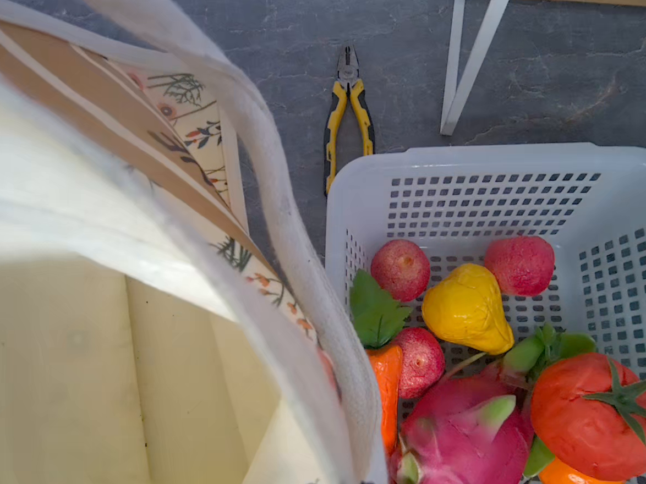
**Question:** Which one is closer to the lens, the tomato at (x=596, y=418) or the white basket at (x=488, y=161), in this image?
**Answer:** The tomato, I think.

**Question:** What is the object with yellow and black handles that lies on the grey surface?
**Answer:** A pair of pliers

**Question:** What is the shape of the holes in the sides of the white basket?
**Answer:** Square or rectangular

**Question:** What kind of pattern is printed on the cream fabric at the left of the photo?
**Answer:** A floral and leafy print

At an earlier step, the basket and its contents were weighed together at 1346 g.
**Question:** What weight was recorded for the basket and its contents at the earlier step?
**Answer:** The recorded weight was 1346 g.

